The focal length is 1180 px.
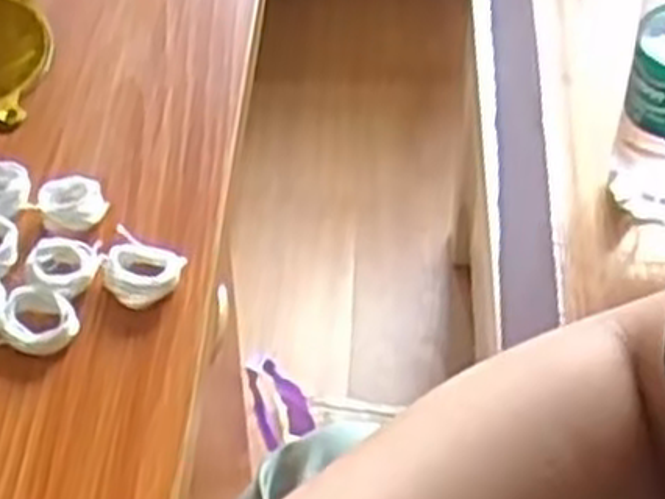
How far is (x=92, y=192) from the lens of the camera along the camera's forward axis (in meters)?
0.50

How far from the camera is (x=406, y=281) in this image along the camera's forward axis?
144.3cm

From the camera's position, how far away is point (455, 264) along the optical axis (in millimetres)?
1467

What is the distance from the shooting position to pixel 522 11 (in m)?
1.16

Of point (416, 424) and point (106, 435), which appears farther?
point (106, 435)

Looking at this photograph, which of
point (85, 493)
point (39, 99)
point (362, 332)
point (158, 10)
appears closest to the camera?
point (85, 493)

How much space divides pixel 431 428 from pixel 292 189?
1501mm

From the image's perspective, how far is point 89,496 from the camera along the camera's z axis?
0.41 m

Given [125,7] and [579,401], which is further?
[125,7]

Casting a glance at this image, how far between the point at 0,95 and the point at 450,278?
3.140 ft

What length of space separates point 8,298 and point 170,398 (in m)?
0.08

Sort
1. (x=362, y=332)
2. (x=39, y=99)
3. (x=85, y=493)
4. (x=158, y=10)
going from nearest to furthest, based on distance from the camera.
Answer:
(x=85, y=493) < (x=39, y=99) < (x=158, y=10) < (x=362, y=332)

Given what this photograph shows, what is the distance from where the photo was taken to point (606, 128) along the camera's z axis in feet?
4.86

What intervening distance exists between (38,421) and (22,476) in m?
0.02

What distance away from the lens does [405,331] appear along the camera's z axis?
142.2 centimetres

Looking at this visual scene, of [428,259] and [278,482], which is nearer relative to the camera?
[278,482]

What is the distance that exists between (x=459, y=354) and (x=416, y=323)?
0.07m

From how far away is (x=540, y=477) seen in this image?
0.36 meters

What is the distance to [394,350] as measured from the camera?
142.9 cm

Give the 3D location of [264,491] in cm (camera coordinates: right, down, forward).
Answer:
(-3.5, 12.4, 60.6)

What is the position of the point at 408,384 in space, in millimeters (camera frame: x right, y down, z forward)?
(90, 161, 1419)

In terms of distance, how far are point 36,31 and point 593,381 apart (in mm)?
355

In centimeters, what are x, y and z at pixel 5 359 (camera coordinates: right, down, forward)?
(-12.7, 4.3, 45.2)
